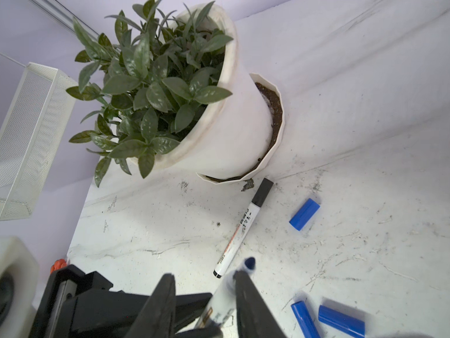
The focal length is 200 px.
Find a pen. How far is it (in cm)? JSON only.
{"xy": [253, 209], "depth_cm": 24.8}
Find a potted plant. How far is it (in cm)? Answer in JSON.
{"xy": [174, 71], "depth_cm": 16.0}
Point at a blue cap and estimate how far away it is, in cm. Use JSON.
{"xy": [346, 324], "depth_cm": 17.1}
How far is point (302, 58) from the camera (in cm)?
26.9
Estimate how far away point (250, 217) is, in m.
0.249
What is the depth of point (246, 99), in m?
0.198
